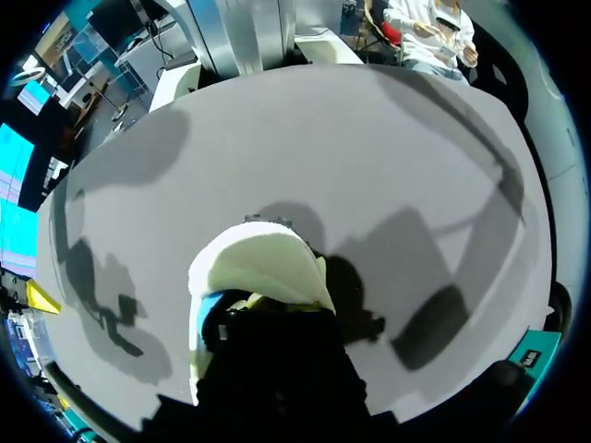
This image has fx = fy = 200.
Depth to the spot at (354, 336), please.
Roughly 15.5 cm.

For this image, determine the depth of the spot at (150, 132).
Roughly 21.6 cm.

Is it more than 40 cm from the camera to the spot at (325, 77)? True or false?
False.

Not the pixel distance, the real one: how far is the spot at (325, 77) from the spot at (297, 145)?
Roughly 13.1 cm.

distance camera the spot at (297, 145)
Roughly 19.6 cm.

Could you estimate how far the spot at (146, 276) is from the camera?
Roughly 17.4 cm.

